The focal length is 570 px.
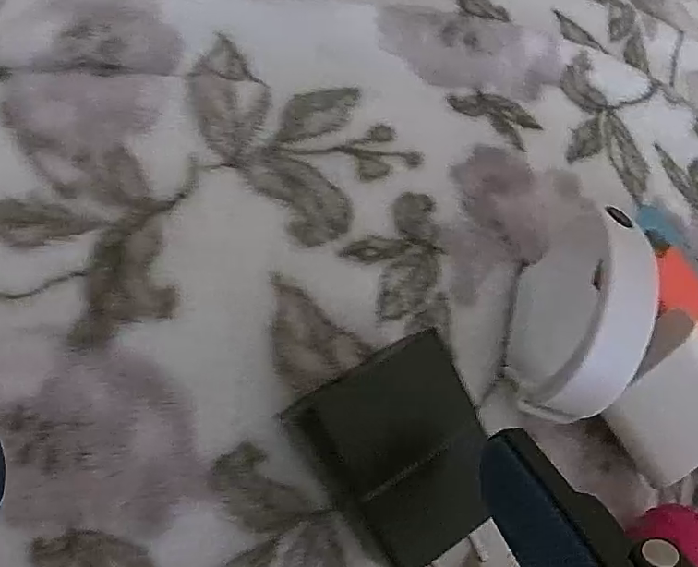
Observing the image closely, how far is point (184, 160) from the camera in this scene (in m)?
0.163

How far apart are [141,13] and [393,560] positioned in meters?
0.182

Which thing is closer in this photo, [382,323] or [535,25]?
[382,323]

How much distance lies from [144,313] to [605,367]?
0.126 metres

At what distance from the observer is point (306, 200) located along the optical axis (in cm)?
17.0

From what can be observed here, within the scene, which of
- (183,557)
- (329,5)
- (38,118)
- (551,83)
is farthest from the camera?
(551,83)

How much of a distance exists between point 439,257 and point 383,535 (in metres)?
0.087

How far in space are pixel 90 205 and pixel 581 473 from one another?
177 millimetres

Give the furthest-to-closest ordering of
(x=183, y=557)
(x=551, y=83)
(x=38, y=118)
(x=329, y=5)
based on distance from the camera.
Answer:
(x=551, y=83) > (x=329, y=5) > (x=38, y=118) > (x=183, y=557)

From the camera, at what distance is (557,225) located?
0.634 feet

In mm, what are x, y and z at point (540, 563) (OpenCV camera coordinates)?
(37, 50, 90)

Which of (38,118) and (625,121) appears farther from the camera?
(625,121)

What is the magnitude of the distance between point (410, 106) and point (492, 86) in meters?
0.038

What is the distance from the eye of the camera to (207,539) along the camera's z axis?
0.137 m

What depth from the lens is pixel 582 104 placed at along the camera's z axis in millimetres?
213

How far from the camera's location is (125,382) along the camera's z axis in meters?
0.143

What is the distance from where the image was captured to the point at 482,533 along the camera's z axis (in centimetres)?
15.8

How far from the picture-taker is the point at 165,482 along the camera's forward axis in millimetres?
139

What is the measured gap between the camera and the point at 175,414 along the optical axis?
5.68 inches

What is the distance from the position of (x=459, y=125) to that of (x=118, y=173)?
116 mm

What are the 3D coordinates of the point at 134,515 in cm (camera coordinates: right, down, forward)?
(-5.5, 6.2, 13.4)

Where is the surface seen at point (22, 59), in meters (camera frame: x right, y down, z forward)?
(-0.107, -0.077, 0.158)

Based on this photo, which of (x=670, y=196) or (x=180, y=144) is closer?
(x=180, y=144)
